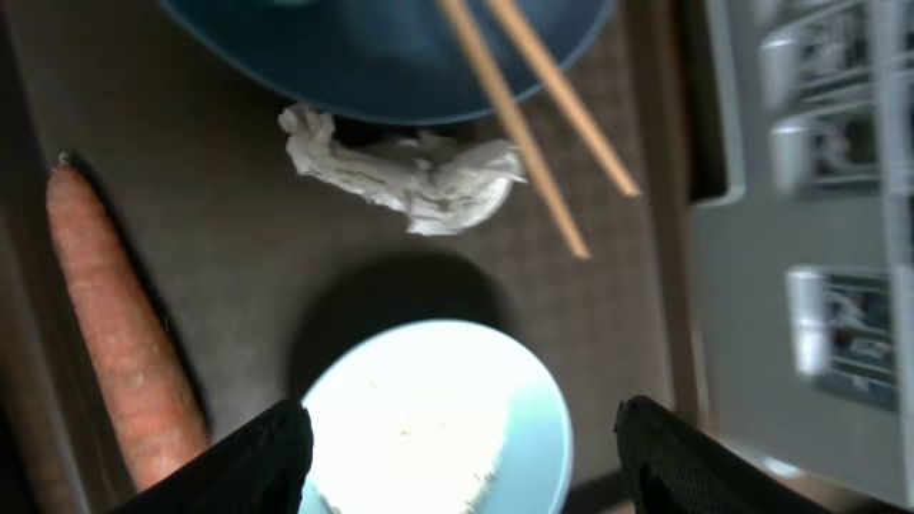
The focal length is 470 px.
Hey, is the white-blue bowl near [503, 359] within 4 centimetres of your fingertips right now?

no

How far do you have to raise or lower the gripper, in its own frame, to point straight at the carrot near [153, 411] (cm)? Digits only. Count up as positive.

-5.2

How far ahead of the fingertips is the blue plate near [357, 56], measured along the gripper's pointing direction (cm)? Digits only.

15.3

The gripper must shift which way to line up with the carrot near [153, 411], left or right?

left

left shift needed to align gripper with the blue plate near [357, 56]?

yes

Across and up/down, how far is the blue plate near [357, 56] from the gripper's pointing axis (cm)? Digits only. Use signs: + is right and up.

[-4.5, 6.2]

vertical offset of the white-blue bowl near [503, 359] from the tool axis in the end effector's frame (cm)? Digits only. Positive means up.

-5.4

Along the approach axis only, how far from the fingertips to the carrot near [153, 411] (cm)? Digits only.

5.5

